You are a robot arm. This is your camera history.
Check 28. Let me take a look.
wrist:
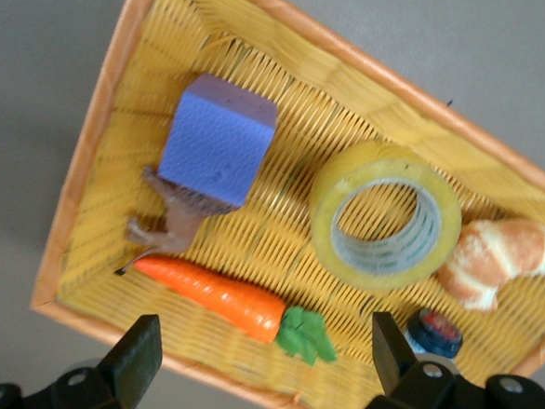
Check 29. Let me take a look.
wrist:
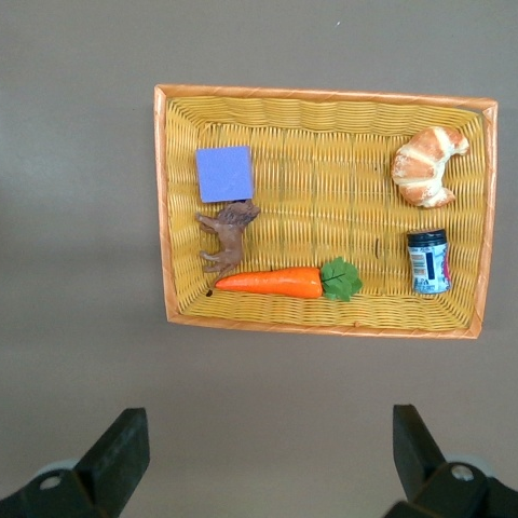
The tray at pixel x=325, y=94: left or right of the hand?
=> right
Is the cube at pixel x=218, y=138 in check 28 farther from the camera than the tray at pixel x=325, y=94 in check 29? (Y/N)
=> N
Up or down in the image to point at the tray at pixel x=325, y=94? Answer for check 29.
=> up
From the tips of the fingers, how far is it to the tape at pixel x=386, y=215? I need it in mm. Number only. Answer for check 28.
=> 183
